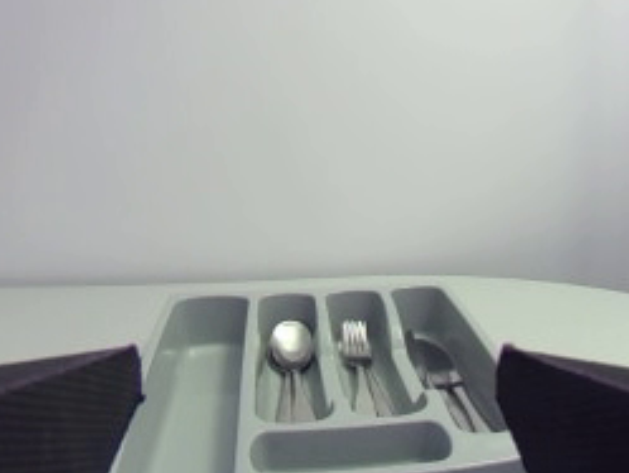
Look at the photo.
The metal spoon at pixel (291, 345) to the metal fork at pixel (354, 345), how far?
They're about 61 millimeters apart.
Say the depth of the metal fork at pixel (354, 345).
Roughly 545 millimeters from the viewpoint.
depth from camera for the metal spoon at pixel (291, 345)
Roughly 534 millimeters from the viewpoint.
